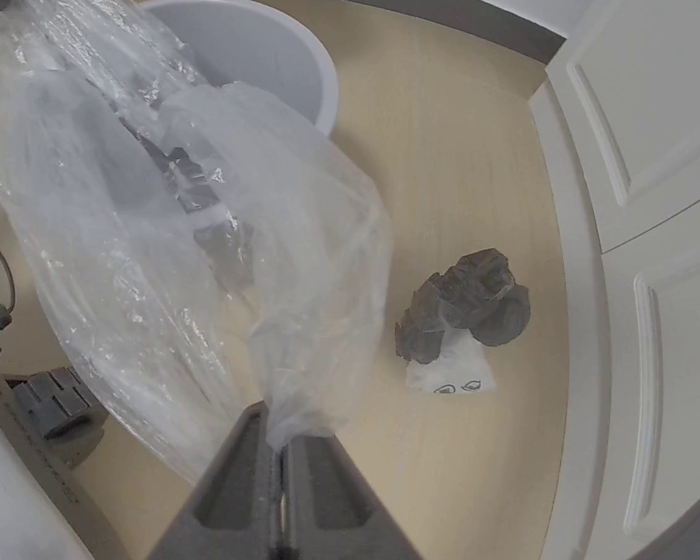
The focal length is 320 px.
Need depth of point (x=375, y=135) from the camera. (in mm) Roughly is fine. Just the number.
484
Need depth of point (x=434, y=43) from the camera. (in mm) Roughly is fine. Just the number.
612
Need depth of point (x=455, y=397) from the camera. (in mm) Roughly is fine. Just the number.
401
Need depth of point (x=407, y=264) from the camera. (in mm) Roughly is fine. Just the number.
433
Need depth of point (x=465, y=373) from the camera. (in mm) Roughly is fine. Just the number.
349
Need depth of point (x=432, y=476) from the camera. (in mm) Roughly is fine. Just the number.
368
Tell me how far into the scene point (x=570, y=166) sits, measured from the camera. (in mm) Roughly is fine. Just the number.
495
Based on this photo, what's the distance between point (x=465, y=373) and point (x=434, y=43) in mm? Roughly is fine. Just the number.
674
